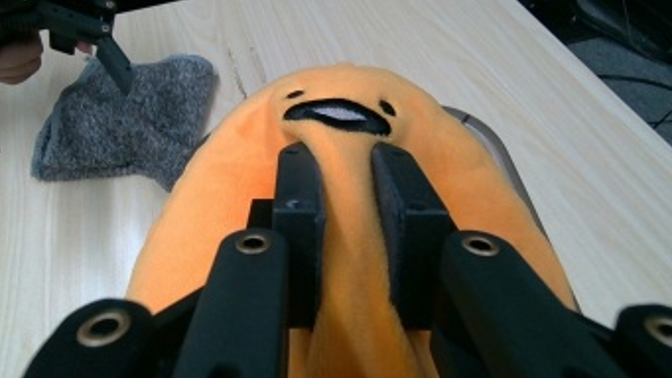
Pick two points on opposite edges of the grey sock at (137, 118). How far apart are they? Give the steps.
Actual span ≈ 13.1 cm
Edge pixels: (51, 112), (205, 124)
Apparent span = √((205 - 51)² + (124 - 112)²) = 154 px
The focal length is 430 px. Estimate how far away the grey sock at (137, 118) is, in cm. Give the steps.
Distance from the camera = focal length · actual span / apparent span = 430 · 13.1 / 154 = 36.6 cm
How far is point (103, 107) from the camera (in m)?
0.356
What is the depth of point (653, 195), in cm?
34.1
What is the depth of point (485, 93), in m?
0.414
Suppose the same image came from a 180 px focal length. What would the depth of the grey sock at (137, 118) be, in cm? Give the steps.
Distance from the camera = focal length · actual span / apparent span = 180 · 13.1 / 154 = 15.3 cm
